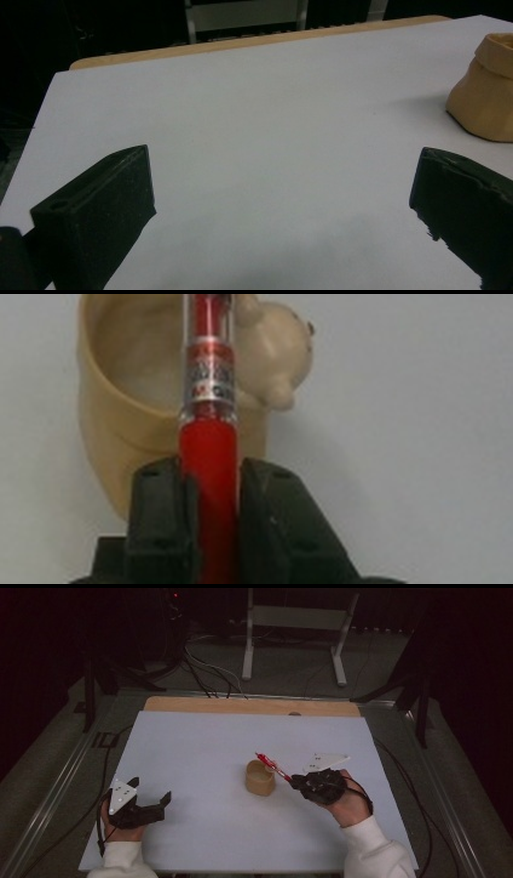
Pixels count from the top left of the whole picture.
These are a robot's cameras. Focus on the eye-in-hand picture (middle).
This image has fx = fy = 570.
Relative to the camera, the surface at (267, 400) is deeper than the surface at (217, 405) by 64 mm.
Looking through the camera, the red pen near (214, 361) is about 112 mm away.
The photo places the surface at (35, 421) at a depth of 251 mm.
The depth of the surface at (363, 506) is 265 mm.
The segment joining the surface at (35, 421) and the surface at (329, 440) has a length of 138 mm.
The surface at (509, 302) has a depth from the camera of 355 mm.
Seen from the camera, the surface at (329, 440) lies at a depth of 280 mm.
